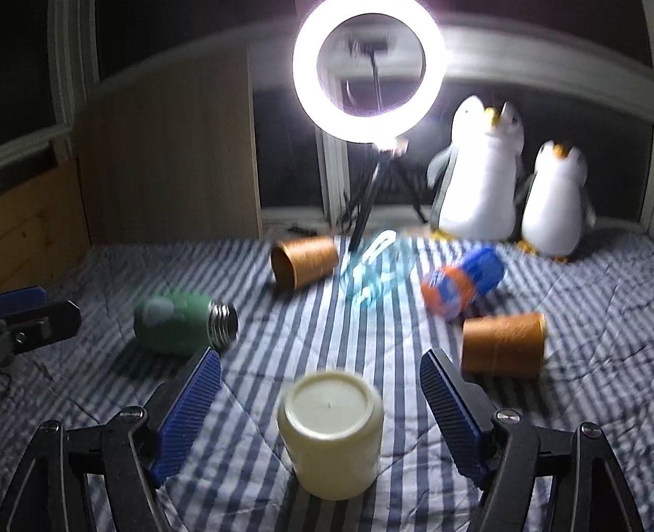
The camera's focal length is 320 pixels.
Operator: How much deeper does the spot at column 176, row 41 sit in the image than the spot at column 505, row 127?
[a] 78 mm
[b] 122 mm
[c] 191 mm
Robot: a
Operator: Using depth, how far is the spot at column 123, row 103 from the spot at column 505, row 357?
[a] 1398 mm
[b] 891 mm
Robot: b
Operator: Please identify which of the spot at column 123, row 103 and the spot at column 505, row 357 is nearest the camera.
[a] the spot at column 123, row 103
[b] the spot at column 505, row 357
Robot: b
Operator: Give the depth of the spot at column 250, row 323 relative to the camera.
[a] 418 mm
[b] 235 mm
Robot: a
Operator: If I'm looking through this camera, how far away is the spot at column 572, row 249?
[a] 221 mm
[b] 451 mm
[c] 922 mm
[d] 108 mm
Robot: b
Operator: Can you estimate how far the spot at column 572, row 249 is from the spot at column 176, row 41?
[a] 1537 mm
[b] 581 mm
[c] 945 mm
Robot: c
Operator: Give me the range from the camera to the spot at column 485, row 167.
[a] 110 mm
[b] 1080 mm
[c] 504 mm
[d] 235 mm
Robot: c
